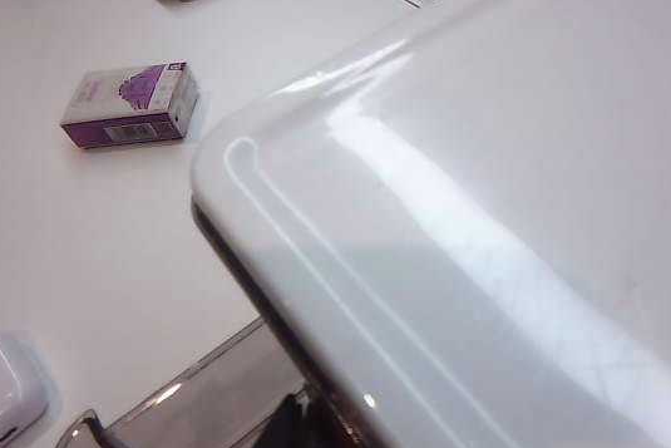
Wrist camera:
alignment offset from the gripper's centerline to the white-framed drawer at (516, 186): right by 37 mm and up by 29 mm
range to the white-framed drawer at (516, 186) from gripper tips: 55 mm
